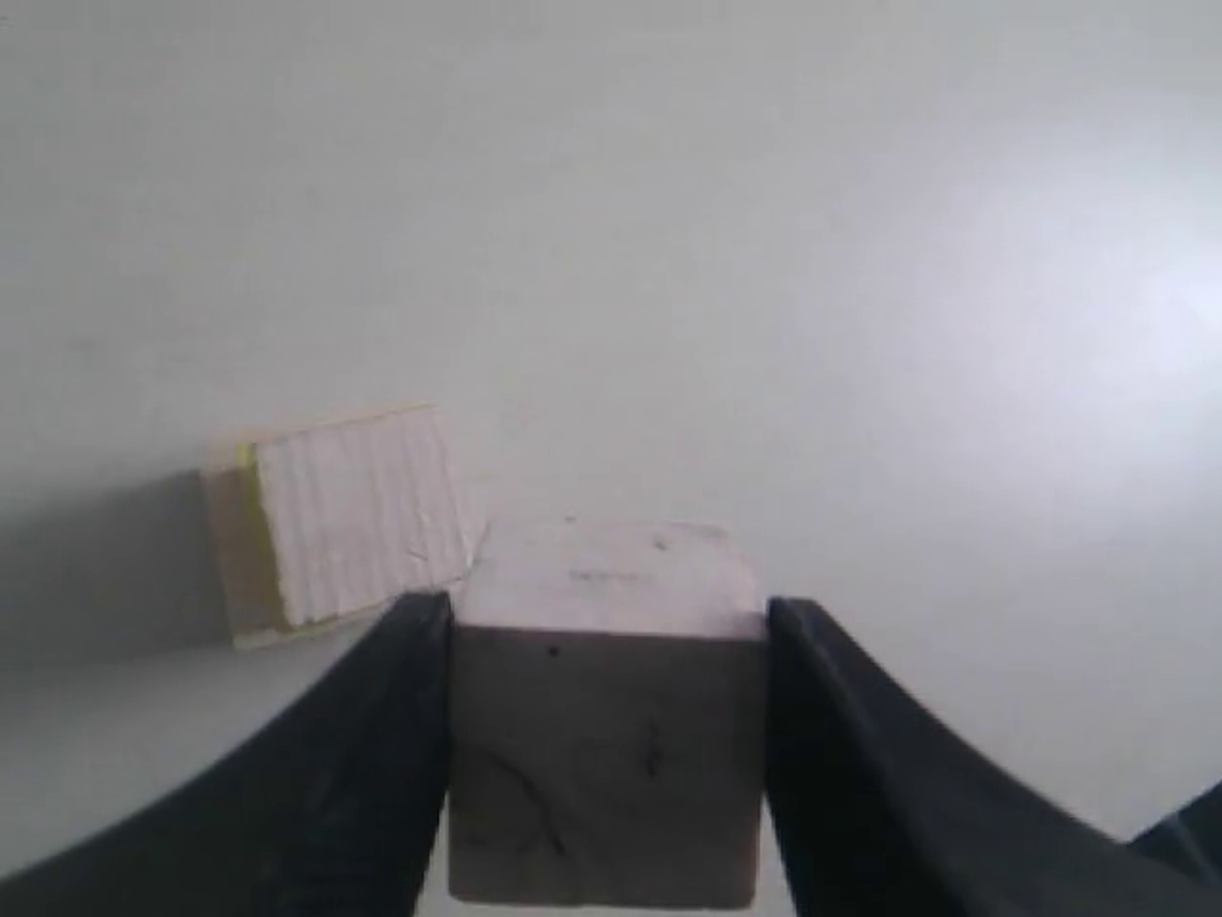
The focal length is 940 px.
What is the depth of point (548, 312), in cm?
47.1
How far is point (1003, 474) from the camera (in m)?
0.552
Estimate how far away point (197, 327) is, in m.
0.417
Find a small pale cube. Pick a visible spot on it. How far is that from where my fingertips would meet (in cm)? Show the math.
Where the fingertips would meet: pixel (620, 666), depth ≈ 12.0 cm
Small pale cube: pixel (608, 669), depth ≈ 9.8 cm
Ahead = object depth − fingertip depth = 9.8 − 12.0 = -2.2 cm
Right of the fingertips ≈ -0.2 cm
Down from the fingertips ≈ -0.5 cm
Straight-line distance = √(ahead² + right² + down²) = √((-2.2)² + (-0.2)² + (-0.5)²) = 2.3 cm
